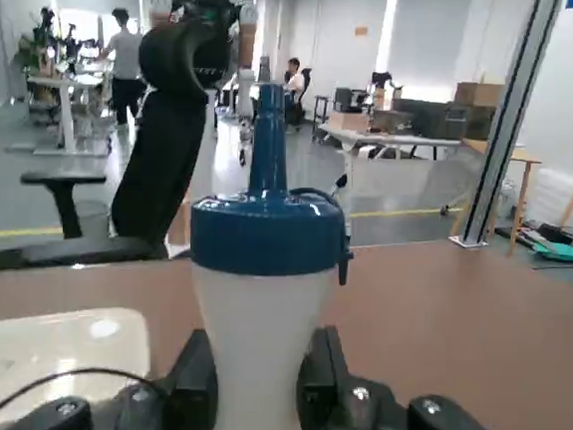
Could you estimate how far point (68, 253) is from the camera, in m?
0.78 m

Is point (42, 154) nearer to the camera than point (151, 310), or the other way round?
point (151, 310)

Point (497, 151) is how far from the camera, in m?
0.75 m

